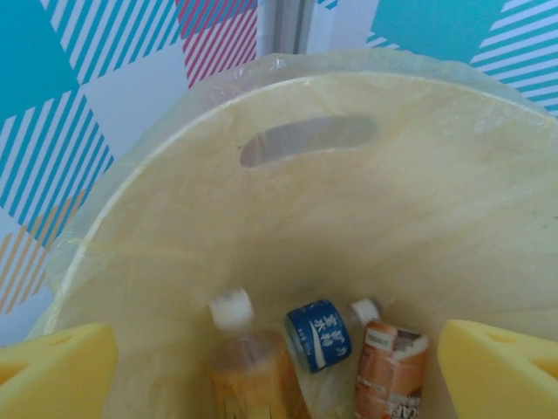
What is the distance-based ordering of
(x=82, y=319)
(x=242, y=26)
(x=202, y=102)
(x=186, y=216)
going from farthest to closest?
(x=242, y=26), (x=186, y=216), (x=202, y=102), (x=82, y=319)

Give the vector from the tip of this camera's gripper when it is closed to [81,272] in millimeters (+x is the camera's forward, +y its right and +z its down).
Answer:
(26, -68, -13)

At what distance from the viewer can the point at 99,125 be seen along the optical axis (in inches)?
10.24

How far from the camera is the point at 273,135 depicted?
0.200 m

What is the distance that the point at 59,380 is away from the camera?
7.0cm

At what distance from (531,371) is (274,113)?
15.5 cm

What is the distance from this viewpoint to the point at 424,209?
0.818ft

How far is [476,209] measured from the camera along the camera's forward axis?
0.229 meters

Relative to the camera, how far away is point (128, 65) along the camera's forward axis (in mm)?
247

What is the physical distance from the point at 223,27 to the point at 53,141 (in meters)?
0.165

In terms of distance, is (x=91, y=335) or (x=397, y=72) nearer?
(x=91, y=335)

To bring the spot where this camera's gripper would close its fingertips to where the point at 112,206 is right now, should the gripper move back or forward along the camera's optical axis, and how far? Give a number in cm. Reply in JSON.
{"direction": "forward", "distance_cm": 3.5}

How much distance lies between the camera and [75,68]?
8.68 inches

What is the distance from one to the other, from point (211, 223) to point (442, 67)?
0.527 feet

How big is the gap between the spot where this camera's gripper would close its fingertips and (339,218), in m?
0.188

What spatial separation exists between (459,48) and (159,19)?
0.222 meters

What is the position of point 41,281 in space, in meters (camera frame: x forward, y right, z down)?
(0.317, -0.217, 0.066)

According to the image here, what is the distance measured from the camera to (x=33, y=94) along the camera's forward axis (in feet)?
0.693

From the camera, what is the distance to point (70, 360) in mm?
73

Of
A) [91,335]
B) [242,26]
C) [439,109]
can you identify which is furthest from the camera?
[242,26]

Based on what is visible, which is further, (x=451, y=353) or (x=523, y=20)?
(x=523, y=20)

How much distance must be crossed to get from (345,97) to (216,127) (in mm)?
81

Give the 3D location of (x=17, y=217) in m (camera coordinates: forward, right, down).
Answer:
(0.257, -0.194, 0.005)

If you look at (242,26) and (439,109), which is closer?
(439,109)

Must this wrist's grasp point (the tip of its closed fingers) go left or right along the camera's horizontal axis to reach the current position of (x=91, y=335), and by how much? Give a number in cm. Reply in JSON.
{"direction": "left", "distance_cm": 4.5}

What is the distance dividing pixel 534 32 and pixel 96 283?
28.9cm

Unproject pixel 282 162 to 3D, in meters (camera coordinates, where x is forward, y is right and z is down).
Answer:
(0.220, 0.005, -0.031)
